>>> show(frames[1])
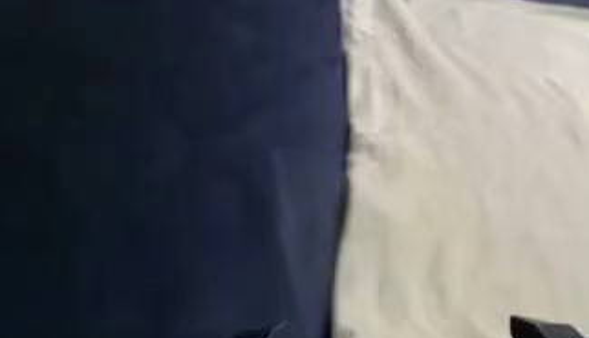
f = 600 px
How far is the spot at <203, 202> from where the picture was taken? About 316 mm.
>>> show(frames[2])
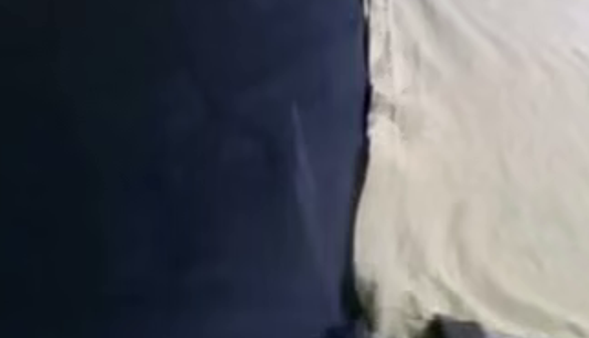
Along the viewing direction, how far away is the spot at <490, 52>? Approximately 430 mm.
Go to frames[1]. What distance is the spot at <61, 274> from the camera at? It's about 270 mm away.
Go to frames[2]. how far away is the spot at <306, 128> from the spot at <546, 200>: approx 135 mm
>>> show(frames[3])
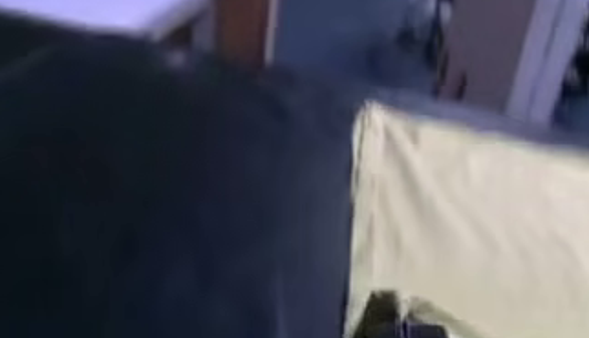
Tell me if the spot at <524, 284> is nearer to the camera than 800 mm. Yes
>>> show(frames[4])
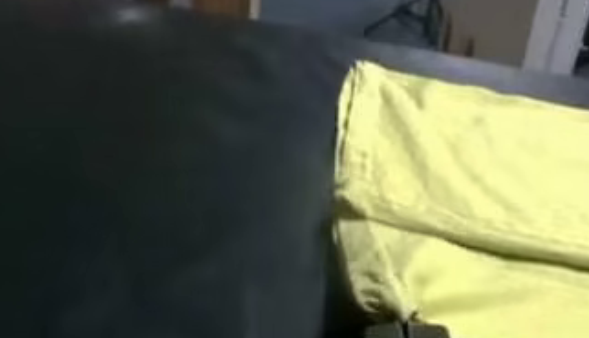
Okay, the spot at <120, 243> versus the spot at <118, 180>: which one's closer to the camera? The spot at <120, 243> is nearer the lens.
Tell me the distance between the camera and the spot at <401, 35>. Close to 3494 mm.
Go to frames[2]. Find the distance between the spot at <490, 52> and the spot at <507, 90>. Close to 52 mm.
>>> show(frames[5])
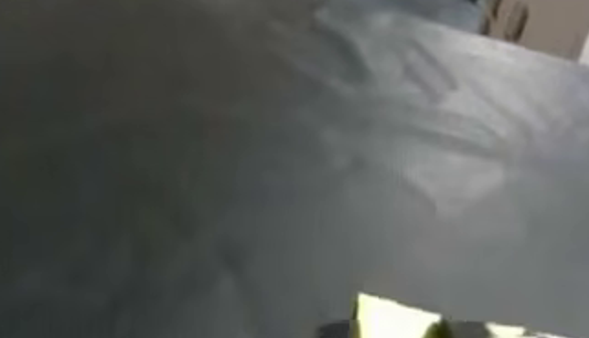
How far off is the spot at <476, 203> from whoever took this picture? 315 mm, roughly.
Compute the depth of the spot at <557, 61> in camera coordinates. The camera is 500 mm from the spot at <557, 61>.
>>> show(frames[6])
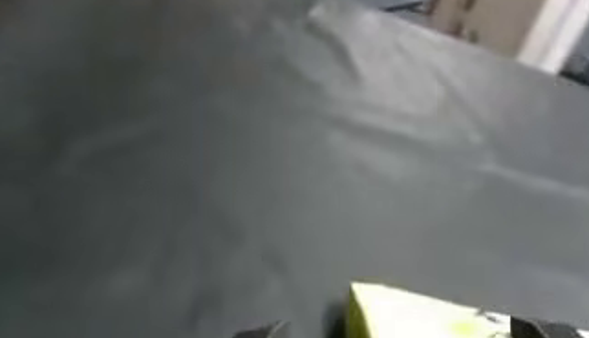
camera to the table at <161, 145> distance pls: It's roughly 356 mm from the lens.
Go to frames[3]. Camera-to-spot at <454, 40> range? Approximately 1809 mm.
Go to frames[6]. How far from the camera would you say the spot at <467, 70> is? The spot at <467, 70> sits about 534 mm away.
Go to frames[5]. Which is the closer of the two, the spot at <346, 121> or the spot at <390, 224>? Looks like the spot at <390, 224>.
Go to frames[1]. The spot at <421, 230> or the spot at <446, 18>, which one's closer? The spot at <421, 230> is nearer the lens.
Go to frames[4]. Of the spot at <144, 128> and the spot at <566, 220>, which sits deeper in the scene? The spot at <144, 128>, I'd say.
